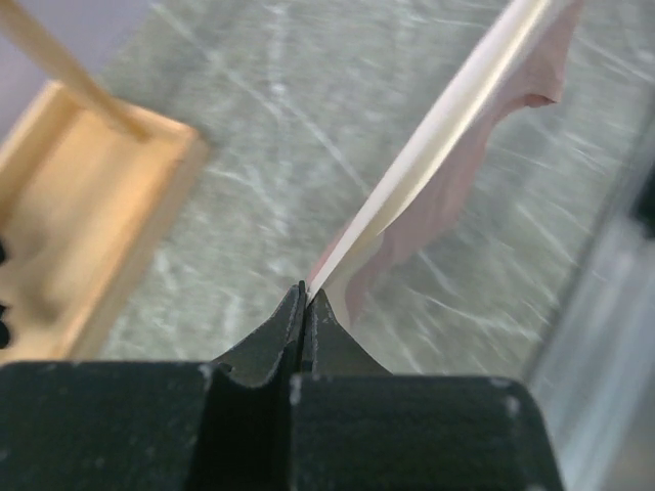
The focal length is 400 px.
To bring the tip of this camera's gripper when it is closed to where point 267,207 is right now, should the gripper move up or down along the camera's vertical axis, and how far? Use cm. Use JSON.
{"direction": "up", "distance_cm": 6.9}

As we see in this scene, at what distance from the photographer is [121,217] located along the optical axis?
51.6 centimetres

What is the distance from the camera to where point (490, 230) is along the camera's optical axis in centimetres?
46.0

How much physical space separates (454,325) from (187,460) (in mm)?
436

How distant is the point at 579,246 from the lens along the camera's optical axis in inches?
17.45

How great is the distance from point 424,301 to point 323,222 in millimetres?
149

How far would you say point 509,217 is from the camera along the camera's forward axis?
46.2cm

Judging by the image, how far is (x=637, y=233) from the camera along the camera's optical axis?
1.442ft

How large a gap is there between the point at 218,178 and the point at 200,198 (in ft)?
0.12

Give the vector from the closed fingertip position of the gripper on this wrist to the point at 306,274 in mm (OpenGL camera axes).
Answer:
(-17, -13, -321)

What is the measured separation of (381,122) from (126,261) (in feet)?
1.16

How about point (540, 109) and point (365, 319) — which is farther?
point (540, 109)

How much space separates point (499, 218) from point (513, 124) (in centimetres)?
12.7

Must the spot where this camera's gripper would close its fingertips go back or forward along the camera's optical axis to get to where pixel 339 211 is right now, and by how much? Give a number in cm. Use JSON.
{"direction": "forward", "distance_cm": 33.9}

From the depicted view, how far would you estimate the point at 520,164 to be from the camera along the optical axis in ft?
1.57

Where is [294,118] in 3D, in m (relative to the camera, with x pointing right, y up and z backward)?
(-0.043, 0.173, -0.534)

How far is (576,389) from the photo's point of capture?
15.85 inches

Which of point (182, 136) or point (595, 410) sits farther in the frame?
point (182, 136)

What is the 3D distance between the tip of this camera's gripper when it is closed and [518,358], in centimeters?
35.4

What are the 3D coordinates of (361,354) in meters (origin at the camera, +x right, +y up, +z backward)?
(0.008, -0.023, -0.086)

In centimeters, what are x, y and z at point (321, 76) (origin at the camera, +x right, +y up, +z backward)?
(-0.6, 23.6, -54.8)

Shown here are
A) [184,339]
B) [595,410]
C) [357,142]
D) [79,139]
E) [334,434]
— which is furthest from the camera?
[79,139]

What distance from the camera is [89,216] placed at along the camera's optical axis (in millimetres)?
522

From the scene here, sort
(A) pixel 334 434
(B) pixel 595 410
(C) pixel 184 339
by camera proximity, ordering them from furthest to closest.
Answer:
(C) pixel 184 339 > (B) pixel 595 410 > (A) pixel 334 434

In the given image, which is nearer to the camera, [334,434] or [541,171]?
[334,434]

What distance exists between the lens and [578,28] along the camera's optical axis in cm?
52.3

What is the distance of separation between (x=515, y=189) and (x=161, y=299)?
443 mm
